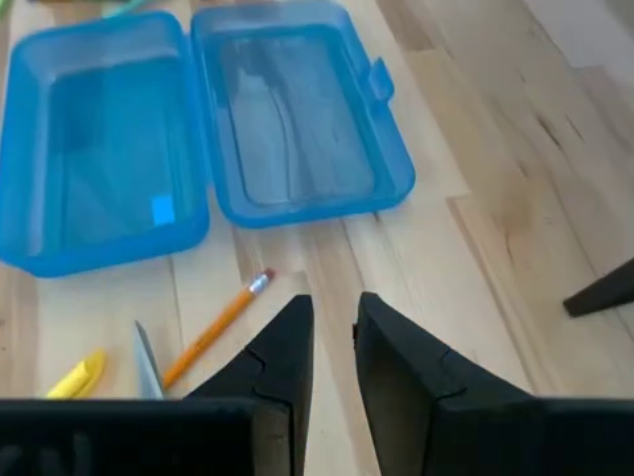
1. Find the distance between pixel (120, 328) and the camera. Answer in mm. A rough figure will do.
around 269 mm
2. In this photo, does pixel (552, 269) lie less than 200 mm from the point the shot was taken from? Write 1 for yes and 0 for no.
0
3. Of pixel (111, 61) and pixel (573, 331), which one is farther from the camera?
pixel (111, 61)
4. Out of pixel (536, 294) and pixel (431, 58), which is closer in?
pixel (536, 294)
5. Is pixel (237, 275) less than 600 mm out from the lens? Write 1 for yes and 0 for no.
1
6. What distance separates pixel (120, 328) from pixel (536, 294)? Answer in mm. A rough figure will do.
around 268 mm
